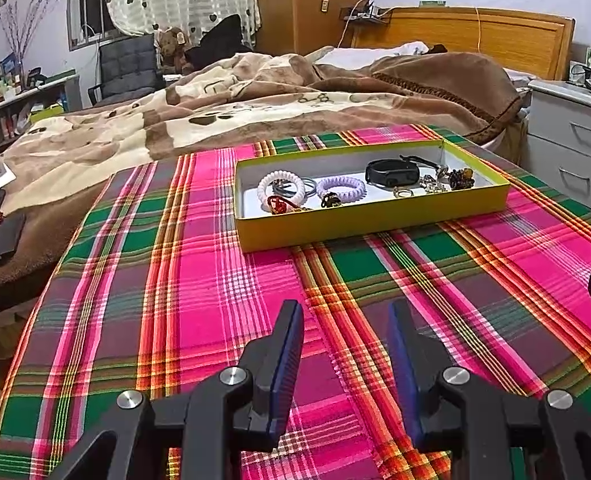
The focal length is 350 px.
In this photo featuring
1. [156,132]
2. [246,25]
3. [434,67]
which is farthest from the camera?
[246,25]

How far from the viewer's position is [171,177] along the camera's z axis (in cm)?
48.0

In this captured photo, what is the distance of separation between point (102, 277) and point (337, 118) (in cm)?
73.7

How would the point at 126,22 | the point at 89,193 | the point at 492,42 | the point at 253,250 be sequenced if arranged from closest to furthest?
the point at 253,250, the point at 89,193, the point at 492,42, the point at 126,22

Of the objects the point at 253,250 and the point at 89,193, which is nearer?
the point at 253,250

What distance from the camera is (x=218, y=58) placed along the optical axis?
2277mm

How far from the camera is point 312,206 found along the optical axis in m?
0.365

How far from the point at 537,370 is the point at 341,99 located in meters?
1.067

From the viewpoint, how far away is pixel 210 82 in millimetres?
1369

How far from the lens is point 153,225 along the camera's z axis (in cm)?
36.5

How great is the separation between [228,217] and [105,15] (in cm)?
271.8

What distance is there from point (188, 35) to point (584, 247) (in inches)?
111.83

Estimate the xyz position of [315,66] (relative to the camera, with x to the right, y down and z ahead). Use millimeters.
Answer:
(76, -858, 1575)

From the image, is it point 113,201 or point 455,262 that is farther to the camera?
point 113,201

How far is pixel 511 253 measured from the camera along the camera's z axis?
27.0 centimetres

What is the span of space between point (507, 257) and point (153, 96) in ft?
4.513

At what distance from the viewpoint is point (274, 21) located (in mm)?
2115

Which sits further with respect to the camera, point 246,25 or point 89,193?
point 246,25

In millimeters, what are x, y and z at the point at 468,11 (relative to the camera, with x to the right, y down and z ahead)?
(773, -1075, 1221)

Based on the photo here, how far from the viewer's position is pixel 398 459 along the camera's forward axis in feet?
0.473

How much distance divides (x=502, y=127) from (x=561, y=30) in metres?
0.634

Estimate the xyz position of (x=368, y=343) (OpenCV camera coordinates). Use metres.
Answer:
(0.045, 0.067, 0.213)

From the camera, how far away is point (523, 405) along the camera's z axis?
63mm
